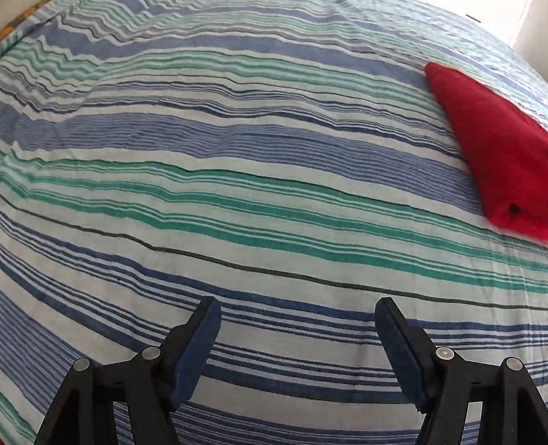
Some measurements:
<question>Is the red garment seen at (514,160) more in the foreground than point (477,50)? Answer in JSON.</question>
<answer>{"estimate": true}</answer>
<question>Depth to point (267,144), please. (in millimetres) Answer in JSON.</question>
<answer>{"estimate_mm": 199}</answer>
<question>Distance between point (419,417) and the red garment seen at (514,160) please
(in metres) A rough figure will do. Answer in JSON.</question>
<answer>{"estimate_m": 0.21}</answer>
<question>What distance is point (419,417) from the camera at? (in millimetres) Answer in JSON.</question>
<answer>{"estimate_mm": 93}</answer>
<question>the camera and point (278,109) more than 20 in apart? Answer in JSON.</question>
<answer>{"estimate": false}</answer>
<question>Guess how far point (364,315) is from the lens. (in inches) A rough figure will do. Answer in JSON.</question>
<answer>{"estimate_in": 5}</answer>
